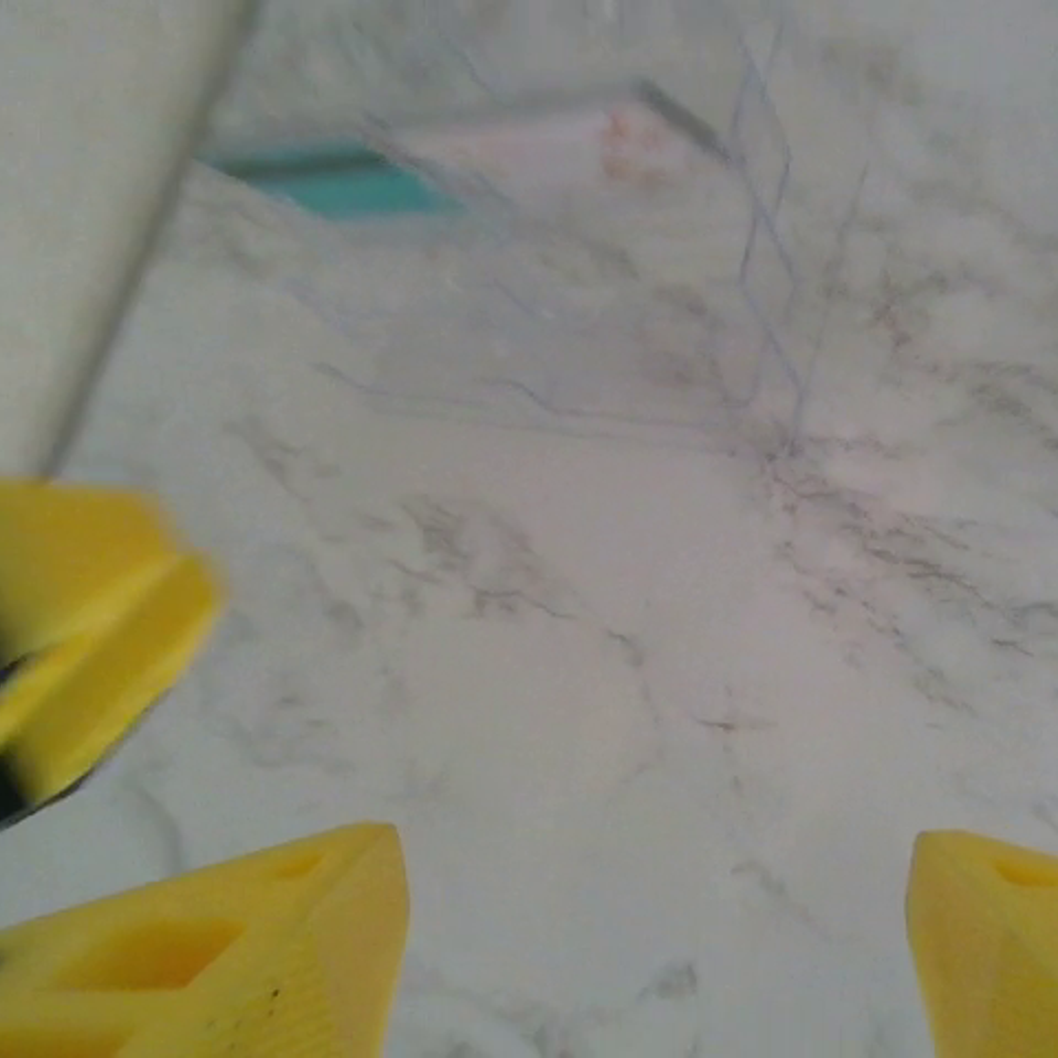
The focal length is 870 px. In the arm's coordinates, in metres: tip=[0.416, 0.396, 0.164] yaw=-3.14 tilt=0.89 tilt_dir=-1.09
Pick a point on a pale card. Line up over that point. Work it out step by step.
Pale card: at (598, 144)
Going straight down, the gripper lands at: (953, 853)
Gap right in the picture ≈ -0.053 m
Gap up in the picture ≈ 0.171 m
Picture right, in the arm's axes = (cos(yaw), sin(yaw)) = (cos(-3.14), sin(-3.14)) = (-1.000, -0.002)
Picture up, in the arm's axes = (-sin(yaw), cos(yaw)) = (0.002, -1.000)
Move = gap right × picture right + gap up × picture up = -0.053 × (-1.000, -0.002) + 0.171 × (0.002, -1.000) = (0.053, -0.171) m
Target = tip + move = (0.416, 0.396) + (0.053, -0.171) = (0.469, 0.225) m
Distance to move = √(0.053² + (-0.171)²) = 0.179 m
Lined up to begin with (within 0.02 m)? 0.179 ≥ 0.02, so no
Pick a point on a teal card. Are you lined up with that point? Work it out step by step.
Teal card: at (347, 181)
Going straight down, the gripper lands at: (953, 853)
Gap right in the picture ≈ -0.153 m
Gap up in the picture ≈ 0.204 m
Picture right, in the arm's axes = (cos(yaw), sin(yaw)) = (cos(-3.14), sin(-3.14)) = (-1.000, -0.002)
Picture up, in the arm's axes = (-sin(yaw), cos(yaw)) = (0.002, -1.000)
Move = gap right × picture right + gap up × picture up = -0.153 × (-1.000, -0.002) + 0.204 × (0.002, -1.000) = (0.153, -0.204) m
Target = tip + move = (0.416, 0.396) + (0.153, -0.204) = (0.569, 0.192) m
Distance to move = √(0.153² + (-0.204)²) = 0.255 m
Lined up (within 0.02 m)? 0.255 ≥ 0.02, so no
